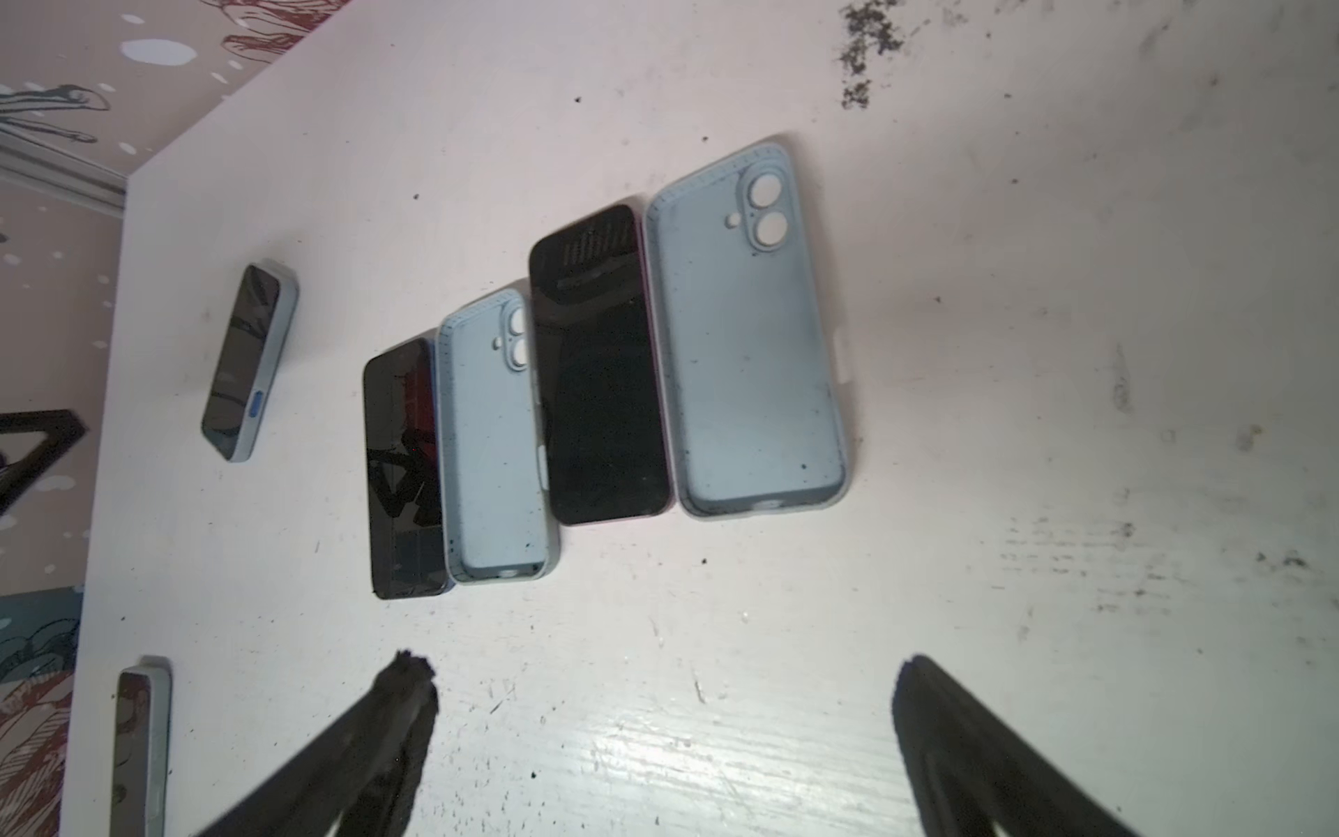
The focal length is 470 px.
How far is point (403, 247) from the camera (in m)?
0.330
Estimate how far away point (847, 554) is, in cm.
18.7
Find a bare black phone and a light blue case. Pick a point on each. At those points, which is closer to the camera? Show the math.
Bare black phone: pixel (588, 280), depth ≈ 24.7 cm
Light blue case: pixel (746, 376), depth ≈ 21.3 cm
Depths: 21.3 < 24.7
Closer: light blue case
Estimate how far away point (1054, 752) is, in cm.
15.3
